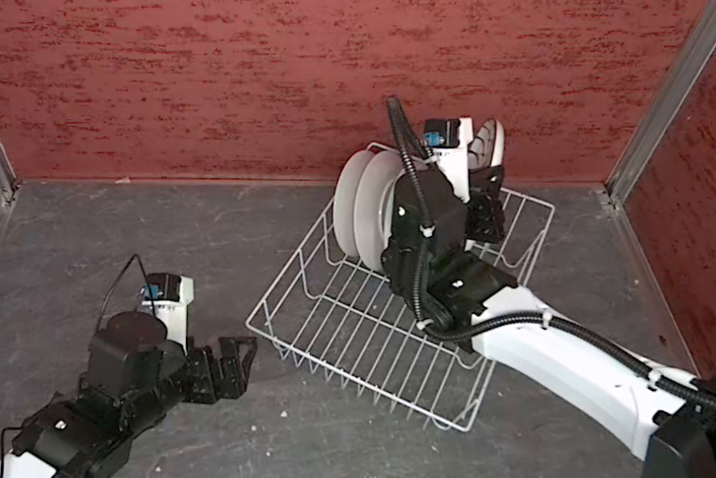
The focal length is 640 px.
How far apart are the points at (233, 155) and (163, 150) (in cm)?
13.4
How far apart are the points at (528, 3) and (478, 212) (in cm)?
47.5
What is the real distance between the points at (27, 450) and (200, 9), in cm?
70.7
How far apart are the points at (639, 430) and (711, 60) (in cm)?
81.8
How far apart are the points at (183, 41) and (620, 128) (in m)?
0.811
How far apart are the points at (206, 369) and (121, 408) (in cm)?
12.3
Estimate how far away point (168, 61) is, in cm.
106.5
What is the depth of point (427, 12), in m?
0.998
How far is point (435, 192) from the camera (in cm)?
61.3
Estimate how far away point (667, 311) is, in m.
1.132
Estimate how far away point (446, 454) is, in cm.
90.9
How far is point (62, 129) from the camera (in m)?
1.185
